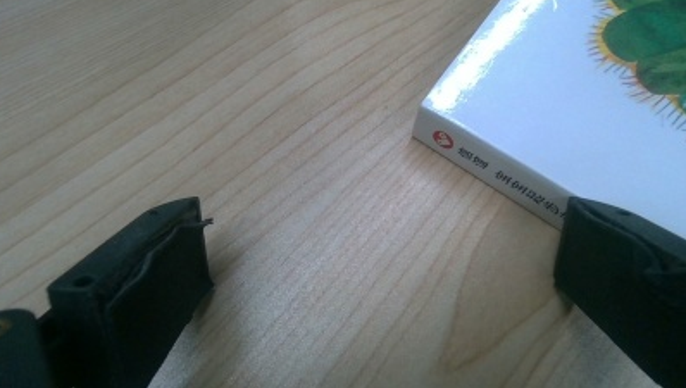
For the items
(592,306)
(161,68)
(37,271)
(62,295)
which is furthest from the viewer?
(161,68)

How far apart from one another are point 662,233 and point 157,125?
0.430 feet

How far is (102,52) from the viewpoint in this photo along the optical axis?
0.13m

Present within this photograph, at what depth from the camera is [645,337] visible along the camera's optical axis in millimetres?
65

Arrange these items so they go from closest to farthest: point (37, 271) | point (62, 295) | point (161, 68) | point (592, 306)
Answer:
point (62, 295), point (592, 306), point (37, 271), point (161, 68)

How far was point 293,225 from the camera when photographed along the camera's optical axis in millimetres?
104

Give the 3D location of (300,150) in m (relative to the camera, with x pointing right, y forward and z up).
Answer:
(-0.013, 0.115, 0.013)

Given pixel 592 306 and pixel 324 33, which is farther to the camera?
pixel 324 33

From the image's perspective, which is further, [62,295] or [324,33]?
[324,33]

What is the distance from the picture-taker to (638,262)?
6.5 cm

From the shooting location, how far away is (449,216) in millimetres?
105

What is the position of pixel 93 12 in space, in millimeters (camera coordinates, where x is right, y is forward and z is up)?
(-97, 142, 70)

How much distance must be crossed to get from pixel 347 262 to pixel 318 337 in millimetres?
20

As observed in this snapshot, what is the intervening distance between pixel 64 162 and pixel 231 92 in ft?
0.18

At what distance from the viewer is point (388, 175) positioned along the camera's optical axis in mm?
111

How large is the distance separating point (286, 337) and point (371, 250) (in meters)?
0.03

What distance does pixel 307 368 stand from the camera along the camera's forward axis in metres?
0.09

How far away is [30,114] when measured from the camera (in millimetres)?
120

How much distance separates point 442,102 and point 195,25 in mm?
98

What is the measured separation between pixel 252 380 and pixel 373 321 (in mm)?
32

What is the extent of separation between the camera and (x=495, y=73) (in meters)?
0.11

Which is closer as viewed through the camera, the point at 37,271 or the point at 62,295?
the point at 62,295

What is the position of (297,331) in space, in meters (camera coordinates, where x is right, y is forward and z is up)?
(-0.011, 0.092, -0.034)
